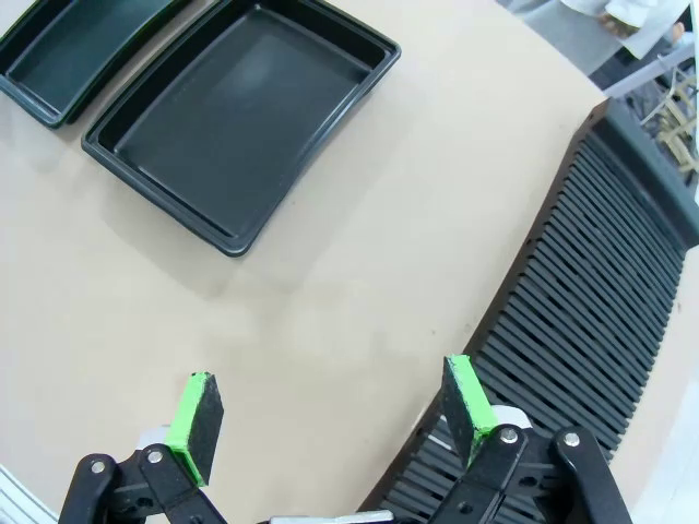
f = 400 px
So which is further, the spot at (541, 240) or the spot at (401, 505)? Answer in a sentence.
That would be the spot at (541, 240).
Guess how far the spot at (637, 218) is from the lens. Tell me briefly.
Close to 0.294 metres.
what is distance between the black ribbed rack at pixel (590, 317) and the spot at (205, 176)
Tell me briefly.
Best guess: 0.297 metres.
What's the range from the camera to the black ribbed rack at pixel (590, 317)? Tell me briefly.
Roughly 0.266 metres.
